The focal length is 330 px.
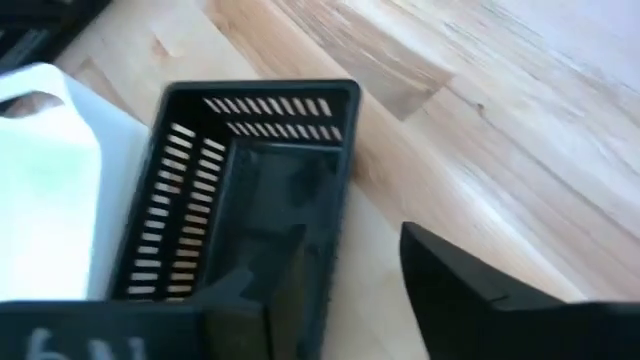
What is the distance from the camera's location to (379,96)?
204mm

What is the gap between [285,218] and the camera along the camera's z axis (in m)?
0.20

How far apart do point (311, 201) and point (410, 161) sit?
63 millimetres

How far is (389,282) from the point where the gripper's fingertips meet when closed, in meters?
0.08

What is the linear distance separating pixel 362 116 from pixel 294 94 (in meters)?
0.06

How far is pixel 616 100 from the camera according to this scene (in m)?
0.16

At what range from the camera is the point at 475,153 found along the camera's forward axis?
0.582 ft

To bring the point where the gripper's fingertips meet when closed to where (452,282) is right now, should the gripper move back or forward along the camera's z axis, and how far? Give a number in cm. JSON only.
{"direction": "back", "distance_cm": 3.8}

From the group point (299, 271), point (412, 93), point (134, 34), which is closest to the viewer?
point (299, 271)

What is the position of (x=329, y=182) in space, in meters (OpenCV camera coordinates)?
(0.006, 0.000, 0.197)

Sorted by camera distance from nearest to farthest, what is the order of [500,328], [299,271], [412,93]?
[500,328] → [299,271] → [412,93]

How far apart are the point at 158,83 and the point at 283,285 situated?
263 millimetres

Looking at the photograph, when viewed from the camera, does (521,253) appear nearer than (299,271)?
No

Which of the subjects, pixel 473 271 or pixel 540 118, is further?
pixel 540 118

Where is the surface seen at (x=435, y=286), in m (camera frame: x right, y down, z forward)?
(0.028, 0.026, 0.079)

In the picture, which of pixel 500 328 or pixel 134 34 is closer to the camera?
pixel 500 328

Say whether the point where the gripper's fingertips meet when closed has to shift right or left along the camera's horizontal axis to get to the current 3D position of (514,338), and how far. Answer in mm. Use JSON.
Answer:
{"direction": "right", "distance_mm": 21}

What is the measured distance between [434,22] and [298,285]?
0.626 ft

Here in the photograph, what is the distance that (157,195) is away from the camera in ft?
0.58

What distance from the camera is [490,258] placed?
0.16m

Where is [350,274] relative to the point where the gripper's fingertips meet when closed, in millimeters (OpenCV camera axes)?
(7, 34, 74)

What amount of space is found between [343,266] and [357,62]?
132 mm

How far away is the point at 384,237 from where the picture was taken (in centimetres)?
18.2

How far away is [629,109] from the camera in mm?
159

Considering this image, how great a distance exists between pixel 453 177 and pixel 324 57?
0.12 m

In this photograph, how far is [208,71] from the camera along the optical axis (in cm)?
25.8

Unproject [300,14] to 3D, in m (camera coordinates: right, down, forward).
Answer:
(-0.015, -0.126, 0.242)
